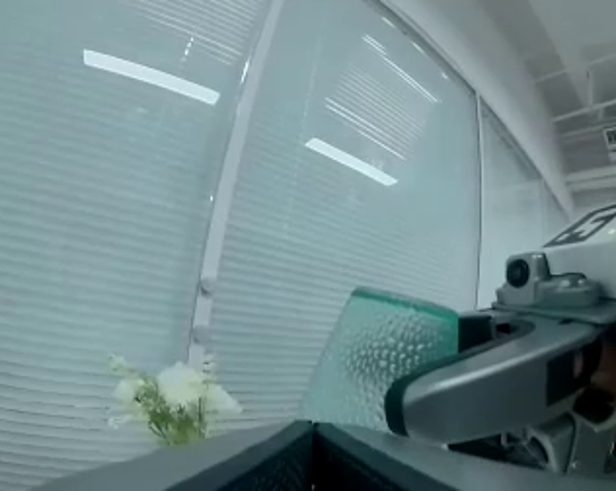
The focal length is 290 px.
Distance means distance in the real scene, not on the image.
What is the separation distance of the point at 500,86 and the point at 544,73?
1161 millimetres

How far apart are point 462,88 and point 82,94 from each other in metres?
1.544

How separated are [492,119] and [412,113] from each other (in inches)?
32.10

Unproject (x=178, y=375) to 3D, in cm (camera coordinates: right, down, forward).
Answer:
(-16.1, 15.6, 32.0)

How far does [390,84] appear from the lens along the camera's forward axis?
3.234 ft

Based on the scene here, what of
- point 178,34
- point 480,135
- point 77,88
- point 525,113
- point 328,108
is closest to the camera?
point 77,88

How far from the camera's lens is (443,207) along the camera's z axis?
1044mm

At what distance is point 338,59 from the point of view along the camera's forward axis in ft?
2.838

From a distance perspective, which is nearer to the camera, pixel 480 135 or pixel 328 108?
pixel 328 108

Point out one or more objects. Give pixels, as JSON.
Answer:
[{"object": "cup", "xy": [373, 355]}]

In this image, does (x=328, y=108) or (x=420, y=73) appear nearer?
(x=328, y=108)

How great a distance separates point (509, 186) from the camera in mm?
1469

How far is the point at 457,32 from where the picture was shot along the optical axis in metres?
1.384

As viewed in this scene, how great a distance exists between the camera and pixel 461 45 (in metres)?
1.376

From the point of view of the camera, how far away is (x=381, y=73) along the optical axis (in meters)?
0.968

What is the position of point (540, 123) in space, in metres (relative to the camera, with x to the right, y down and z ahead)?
(1.994, -1.119, 2.094)

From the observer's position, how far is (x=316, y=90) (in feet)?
2.622

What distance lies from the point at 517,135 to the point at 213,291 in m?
2.075
